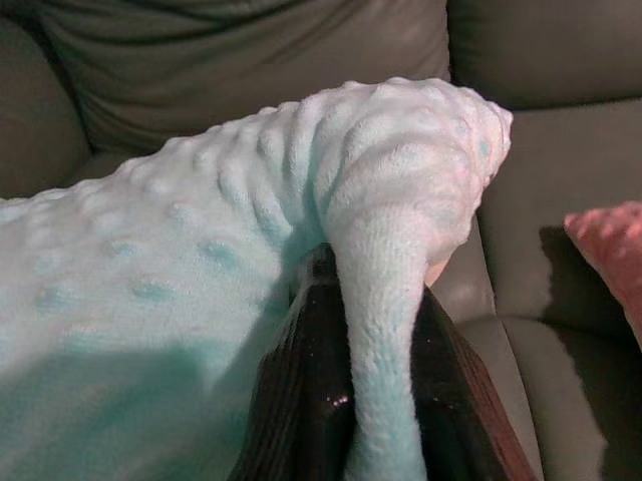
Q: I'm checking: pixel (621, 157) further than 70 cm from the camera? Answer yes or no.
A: no
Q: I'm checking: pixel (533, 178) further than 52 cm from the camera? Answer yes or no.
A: no
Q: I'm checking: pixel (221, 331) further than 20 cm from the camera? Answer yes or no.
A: no
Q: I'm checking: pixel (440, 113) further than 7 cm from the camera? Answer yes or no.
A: yes
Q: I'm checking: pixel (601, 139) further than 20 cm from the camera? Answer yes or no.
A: yes
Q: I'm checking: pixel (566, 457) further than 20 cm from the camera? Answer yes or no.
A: yes
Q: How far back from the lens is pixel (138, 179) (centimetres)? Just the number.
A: 14.4
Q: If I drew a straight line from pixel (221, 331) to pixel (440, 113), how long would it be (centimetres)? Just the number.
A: 9.2
